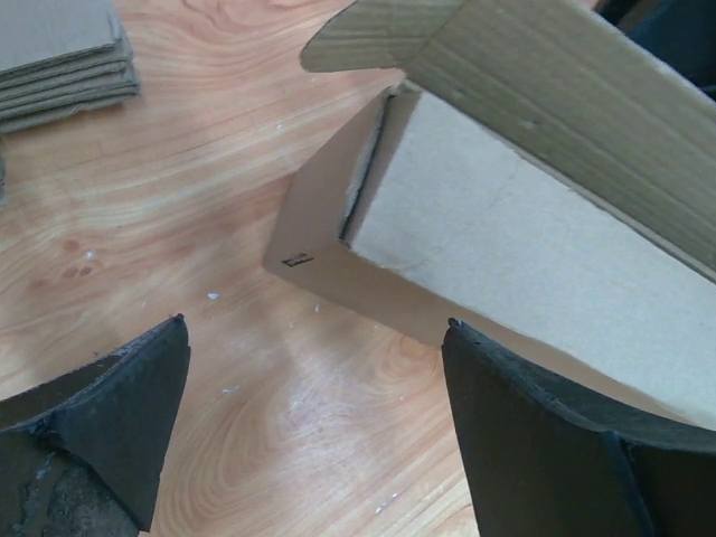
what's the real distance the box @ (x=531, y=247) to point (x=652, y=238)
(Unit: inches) Somewhere around 2 inches.
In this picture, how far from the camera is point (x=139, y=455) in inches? Close to 4 inches.
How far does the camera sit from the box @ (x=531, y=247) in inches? 6 inches, roughly.
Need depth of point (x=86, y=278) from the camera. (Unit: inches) Estimated at 7 inches.
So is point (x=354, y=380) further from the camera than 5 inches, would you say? Yes
